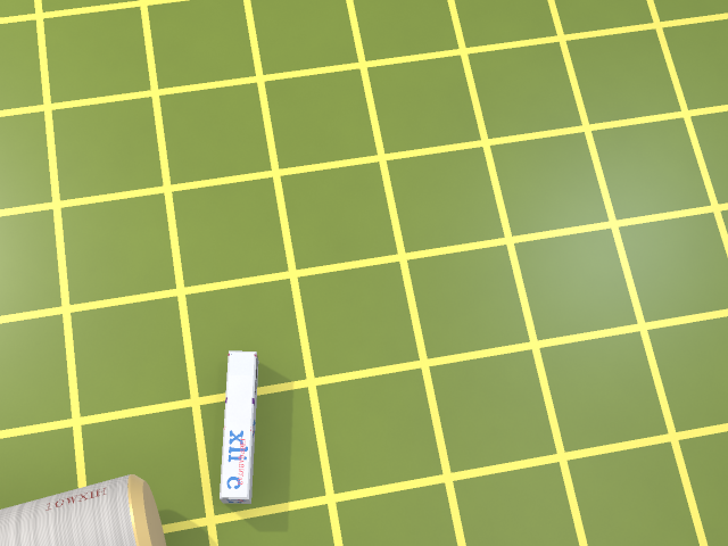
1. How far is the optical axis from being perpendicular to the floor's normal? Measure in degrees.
71
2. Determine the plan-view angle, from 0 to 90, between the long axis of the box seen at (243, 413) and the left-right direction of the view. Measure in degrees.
89
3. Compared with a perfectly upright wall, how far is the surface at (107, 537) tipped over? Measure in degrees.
86
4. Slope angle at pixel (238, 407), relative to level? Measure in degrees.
0
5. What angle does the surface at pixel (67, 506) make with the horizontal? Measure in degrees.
43
